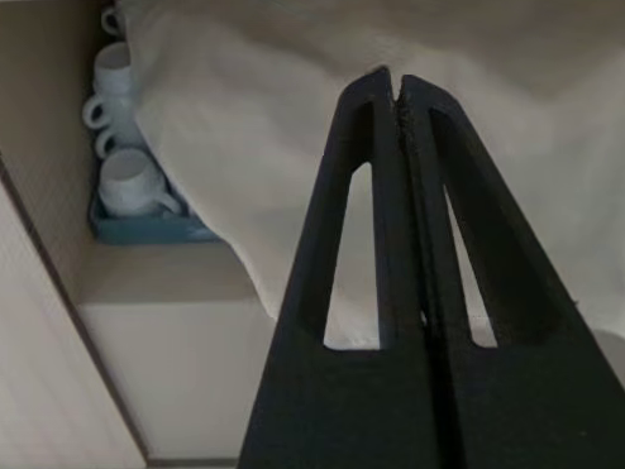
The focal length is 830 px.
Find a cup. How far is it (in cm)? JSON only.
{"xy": [136, 196], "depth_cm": 90.1}
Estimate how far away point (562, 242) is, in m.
0.83
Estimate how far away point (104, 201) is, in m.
0.92
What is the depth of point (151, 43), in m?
0.88
